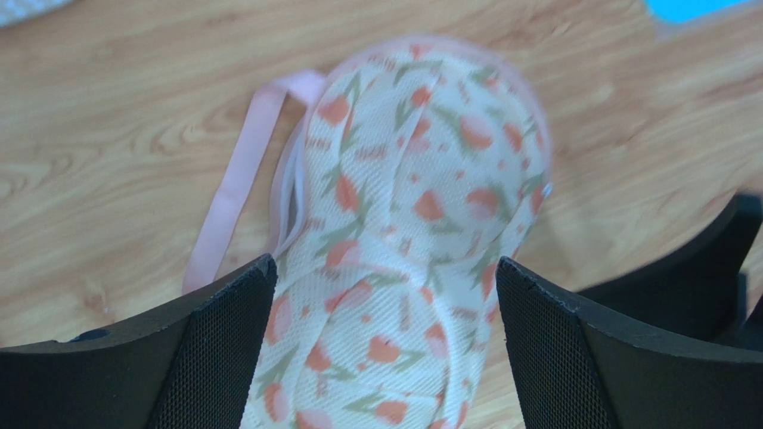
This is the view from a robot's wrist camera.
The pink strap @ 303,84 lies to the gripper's left.
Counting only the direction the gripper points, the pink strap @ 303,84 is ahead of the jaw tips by 17.3 cm.
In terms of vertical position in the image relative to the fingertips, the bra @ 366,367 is further down.
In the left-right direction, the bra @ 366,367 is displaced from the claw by 1.2 cm left.
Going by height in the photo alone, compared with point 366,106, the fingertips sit lower.
